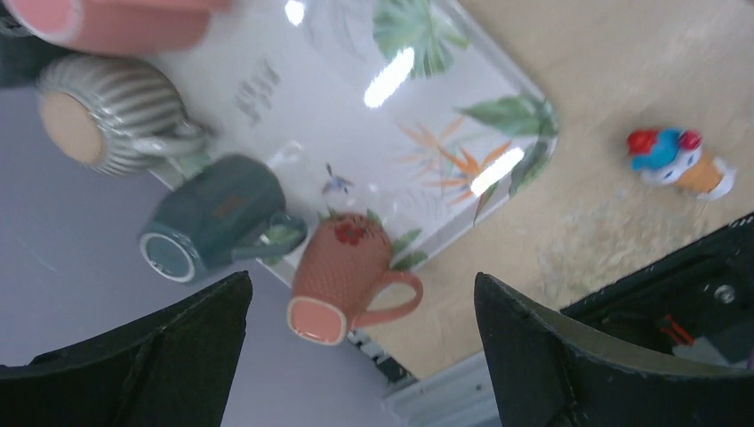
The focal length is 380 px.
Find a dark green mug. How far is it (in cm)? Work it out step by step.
Location: (213, 213)
Edges: (153, 268), (281, 189)
Span in the image = √((281 − 153)² + (268 − 189)²) = 150 px
Actual span ≈ 12.6 cm
Distance = focal length × actual span / span in the image = 380 × 12.6 / 150 = 31.9 cm
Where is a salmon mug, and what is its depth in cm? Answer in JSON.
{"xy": [342, 276], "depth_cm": 30.9}
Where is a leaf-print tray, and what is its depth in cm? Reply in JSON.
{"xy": [498, 98], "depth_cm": 28.8}
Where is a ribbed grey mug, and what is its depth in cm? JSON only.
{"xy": [107, 116], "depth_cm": 29.2}
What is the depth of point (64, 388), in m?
0.059
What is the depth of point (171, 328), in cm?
9.0
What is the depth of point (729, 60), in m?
0.246
